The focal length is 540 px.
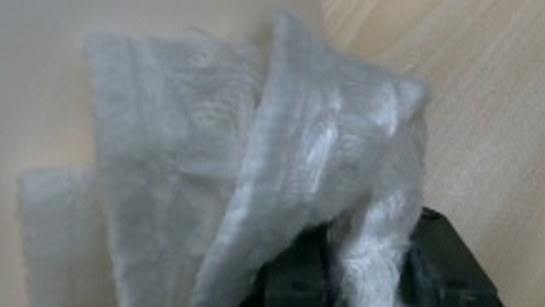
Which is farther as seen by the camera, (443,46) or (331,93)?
(443,46)

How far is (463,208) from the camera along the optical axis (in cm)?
13.8

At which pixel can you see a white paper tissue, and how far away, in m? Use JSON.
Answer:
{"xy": [246, 198], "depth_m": 0.081}

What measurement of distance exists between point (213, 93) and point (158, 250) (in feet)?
0.084

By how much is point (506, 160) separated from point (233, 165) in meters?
0.090

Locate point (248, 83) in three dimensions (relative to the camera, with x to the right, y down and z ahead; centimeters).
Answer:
(-0.3, -1.1, 8.7)

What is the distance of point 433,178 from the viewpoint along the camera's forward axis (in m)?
0.145

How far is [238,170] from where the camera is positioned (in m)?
0.083

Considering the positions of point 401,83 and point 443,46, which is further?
point 443,46

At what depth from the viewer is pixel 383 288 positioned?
8.3cm

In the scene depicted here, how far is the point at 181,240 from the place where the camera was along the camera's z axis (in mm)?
83

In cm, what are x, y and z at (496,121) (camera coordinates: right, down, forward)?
(6.3, -0.9, 14.9)

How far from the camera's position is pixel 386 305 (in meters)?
0.081

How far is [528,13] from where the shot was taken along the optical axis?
166 millimetres

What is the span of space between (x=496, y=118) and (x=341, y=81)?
80 mm

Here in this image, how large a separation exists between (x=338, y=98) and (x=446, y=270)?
0.032m

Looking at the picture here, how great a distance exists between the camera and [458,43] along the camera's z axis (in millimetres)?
167
